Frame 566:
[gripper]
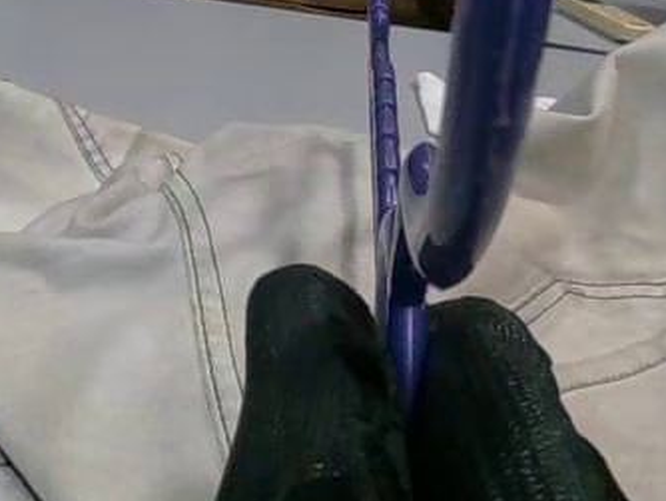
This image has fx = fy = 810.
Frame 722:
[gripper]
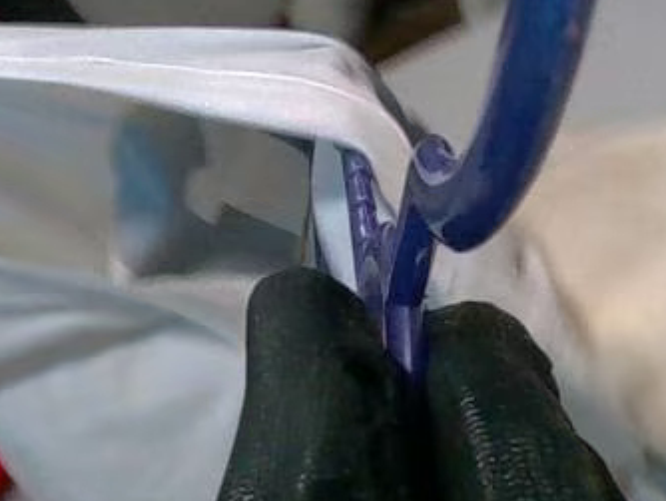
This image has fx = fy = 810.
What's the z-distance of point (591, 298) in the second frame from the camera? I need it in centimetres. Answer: 29.3
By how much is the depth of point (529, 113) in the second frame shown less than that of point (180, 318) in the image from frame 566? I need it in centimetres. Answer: 17.6
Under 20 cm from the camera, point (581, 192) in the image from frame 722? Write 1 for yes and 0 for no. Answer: 0
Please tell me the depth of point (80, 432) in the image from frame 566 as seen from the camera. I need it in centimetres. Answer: 19.6
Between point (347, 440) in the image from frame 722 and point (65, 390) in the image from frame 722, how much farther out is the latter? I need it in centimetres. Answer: 19.5
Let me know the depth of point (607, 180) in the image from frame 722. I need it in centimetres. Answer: 31.1
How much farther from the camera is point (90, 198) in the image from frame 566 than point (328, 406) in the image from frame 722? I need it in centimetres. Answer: 20.3
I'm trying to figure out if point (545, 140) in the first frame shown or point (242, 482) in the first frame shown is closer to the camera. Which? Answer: point (242, 482) in the first frame shown
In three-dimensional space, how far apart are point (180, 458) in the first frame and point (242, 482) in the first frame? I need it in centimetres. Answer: 13.6
